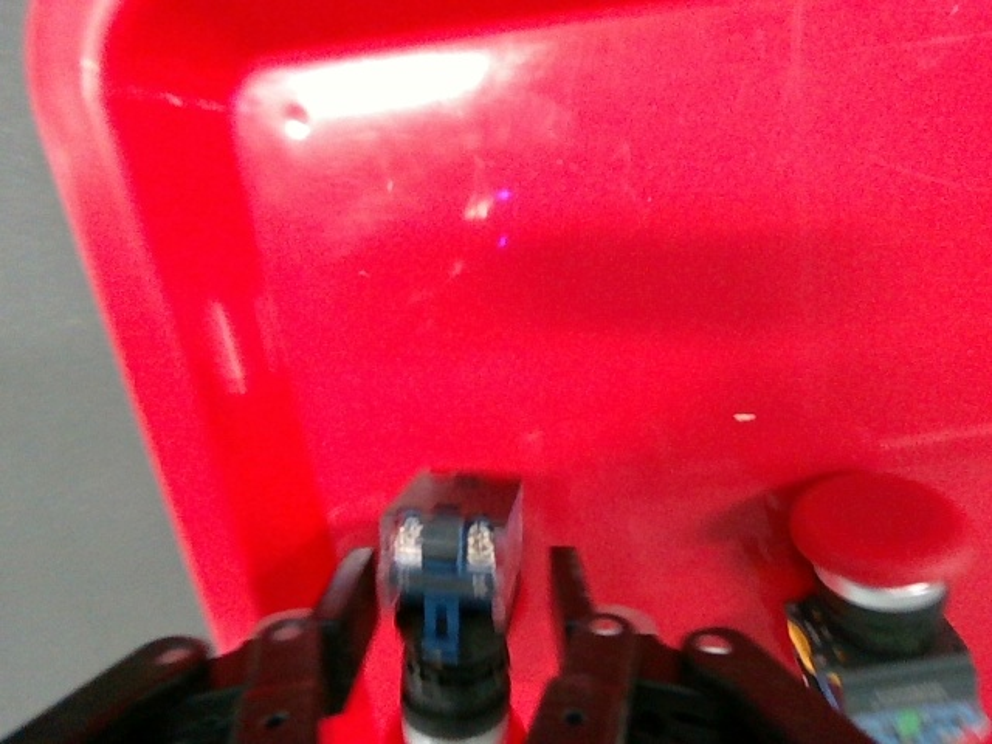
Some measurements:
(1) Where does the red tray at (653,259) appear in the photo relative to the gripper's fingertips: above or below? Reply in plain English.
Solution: In the photo, the red tray at (653,259) is above the gripper's fingertips.
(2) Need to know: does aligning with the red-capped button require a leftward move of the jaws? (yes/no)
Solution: No.
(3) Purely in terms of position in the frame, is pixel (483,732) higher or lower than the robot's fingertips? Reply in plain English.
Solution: Pixel (483,732) is lower in the frame.
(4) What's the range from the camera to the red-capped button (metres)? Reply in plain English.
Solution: Somewhere near 0.150 m.
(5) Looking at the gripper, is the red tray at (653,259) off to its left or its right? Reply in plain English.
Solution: Right, no doubt.
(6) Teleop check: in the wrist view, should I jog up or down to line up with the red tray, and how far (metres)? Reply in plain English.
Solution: Roughly 0.092 m up.
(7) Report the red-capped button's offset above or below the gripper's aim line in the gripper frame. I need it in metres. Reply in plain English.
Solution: 0.026 m up in the tool frame.
